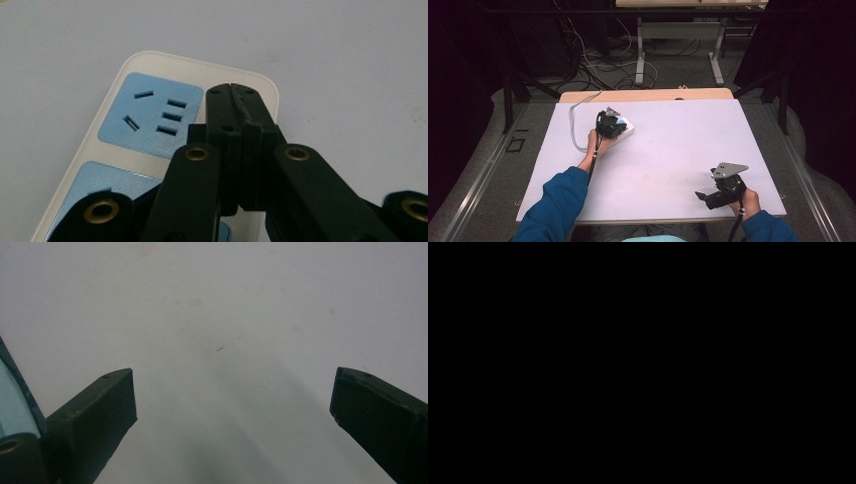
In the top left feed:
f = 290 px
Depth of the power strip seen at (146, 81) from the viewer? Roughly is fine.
122 mm.
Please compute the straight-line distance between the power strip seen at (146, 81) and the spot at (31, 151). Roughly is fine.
68 mm.
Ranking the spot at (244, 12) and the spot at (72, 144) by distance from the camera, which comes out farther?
The spot at (244, 12).
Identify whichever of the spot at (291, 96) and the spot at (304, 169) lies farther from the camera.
The spot at (291, 96).
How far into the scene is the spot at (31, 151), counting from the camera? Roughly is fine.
137 mm.
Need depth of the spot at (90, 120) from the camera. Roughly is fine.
145 mm.
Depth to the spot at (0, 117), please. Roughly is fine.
145 mm.
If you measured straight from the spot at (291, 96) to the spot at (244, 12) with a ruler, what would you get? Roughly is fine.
67 mm.
